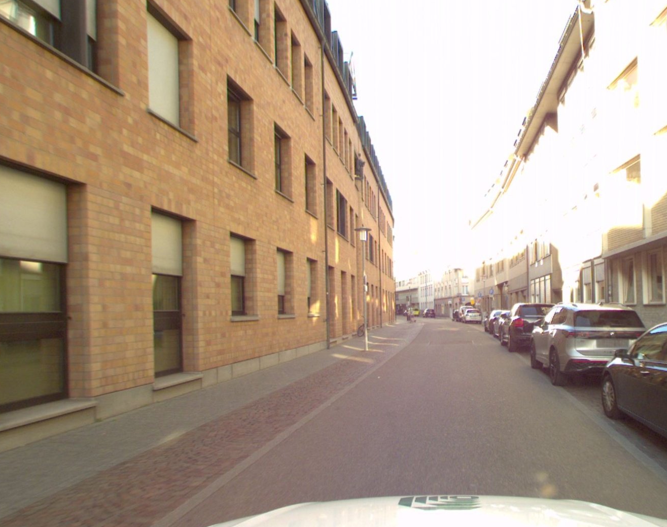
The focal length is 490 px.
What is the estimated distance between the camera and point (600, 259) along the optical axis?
52.9ft

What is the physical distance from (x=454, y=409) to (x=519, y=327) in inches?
374

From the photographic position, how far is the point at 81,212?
27.3 feet

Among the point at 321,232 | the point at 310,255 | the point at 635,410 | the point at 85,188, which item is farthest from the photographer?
the point at 321,232

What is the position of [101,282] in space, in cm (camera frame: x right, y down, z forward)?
(-341, 33, 842)

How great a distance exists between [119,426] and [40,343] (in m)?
1.66

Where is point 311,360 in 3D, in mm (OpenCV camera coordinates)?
(-545, 3020, 15506)

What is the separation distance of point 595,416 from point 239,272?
32.2 feet

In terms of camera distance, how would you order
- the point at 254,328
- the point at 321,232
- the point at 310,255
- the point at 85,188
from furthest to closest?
the point at 321,232 → the point at 310,255 → the point at 254,328 → the point at 85,188

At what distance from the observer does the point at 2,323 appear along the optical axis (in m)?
7.14

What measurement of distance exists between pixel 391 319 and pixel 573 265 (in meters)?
35.0

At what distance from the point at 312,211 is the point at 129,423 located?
1320 cm

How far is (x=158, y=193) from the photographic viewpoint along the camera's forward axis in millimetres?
10041

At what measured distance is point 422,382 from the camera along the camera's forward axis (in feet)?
31.4

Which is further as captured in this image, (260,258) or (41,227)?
(260,258)

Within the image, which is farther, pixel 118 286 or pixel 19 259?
pixel 118 286

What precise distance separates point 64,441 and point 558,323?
8199 millimetres

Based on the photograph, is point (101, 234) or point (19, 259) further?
point (101, 234)

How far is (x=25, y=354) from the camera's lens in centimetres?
771

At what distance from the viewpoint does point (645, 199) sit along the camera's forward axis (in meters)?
11.3

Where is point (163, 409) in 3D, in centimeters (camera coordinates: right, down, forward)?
(-272, 245, 879)

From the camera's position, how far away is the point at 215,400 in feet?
31.0

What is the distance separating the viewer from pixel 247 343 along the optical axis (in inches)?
518
